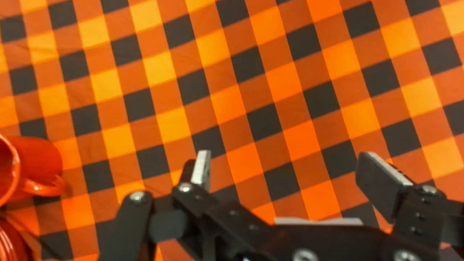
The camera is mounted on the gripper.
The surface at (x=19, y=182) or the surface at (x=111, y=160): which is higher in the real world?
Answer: surface at (x=19, y=182)
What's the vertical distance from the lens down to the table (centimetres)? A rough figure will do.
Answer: 36
